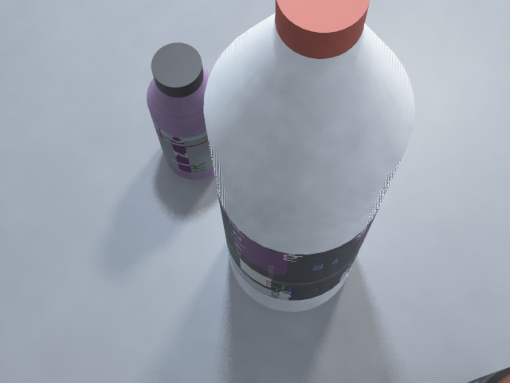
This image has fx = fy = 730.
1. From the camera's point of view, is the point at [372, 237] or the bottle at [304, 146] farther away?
point at [372, 237]
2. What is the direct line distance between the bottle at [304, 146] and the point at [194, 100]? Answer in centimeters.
18.7
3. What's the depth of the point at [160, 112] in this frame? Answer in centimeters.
45.3
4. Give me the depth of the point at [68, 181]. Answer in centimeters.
54.2
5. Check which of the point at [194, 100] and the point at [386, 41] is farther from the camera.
point at [386, 41]
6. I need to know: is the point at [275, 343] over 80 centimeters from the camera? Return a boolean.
false
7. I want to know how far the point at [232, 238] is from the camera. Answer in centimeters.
40.3
